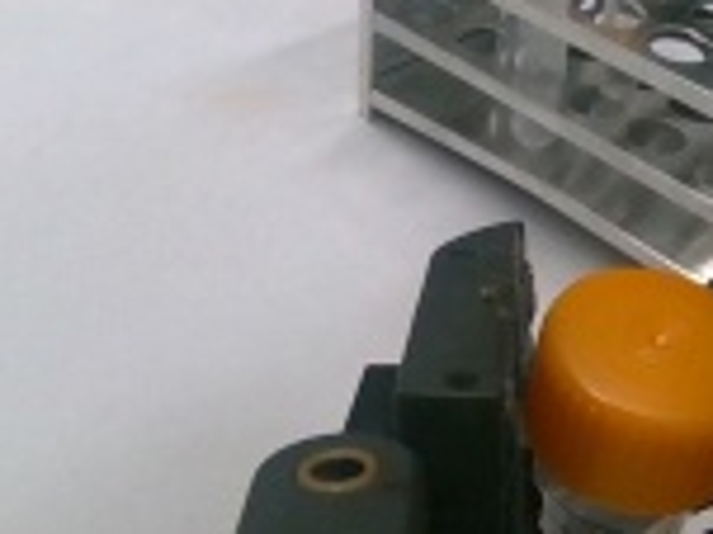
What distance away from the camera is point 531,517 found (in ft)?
0.291

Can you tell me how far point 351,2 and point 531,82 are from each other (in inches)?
5.79

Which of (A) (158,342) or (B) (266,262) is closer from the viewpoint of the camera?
(A) (158,342)

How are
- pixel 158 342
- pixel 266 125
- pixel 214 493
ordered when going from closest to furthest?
1. pixel 214 493
2. pixel 158 342
3. pixel 266 125

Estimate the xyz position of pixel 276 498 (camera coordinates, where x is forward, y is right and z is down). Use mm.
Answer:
(70, -5, 15)

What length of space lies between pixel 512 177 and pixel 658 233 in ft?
0.172

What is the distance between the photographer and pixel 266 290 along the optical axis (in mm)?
305

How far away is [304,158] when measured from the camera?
353 mm

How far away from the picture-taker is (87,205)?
331 mm

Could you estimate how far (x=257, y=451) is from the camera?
0.261 meters

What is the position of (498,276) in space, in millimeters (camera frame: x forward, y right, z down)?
(97, 14, 1)

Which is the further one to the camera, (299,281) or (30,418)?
(299,281)

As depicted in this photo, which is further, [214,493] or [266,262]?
[266,262]

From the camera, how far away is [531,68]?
31.1 centimetres

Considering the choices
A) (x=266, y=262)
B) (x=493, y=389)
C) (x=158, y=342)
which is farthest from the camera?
(x=266, y=262)

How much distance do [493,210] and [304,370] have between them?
3.61 inches

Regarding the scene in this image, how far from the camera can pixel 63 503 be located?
0.820ft

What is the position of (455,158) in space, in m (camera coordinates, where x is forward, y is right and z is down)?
(0.354, 0.035, -0.037)

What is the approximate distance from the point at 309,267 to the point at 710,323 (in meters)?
0.225

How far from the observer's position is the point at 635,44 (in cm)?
27.7

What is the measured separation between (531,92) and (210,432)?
0.137 m

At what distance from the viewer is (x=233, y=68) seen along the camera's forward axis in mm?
395

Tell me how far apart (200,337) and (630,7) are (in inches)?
6.10
